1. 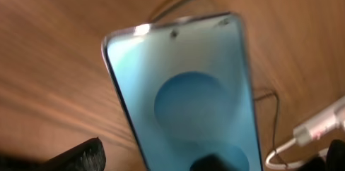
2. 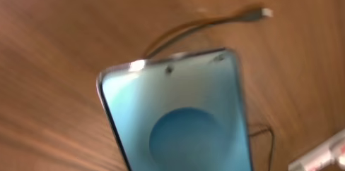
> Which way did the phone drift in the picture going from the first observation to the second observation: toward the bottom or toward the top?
toward the bottom
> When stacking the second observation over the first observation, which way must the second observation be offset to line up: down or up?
up
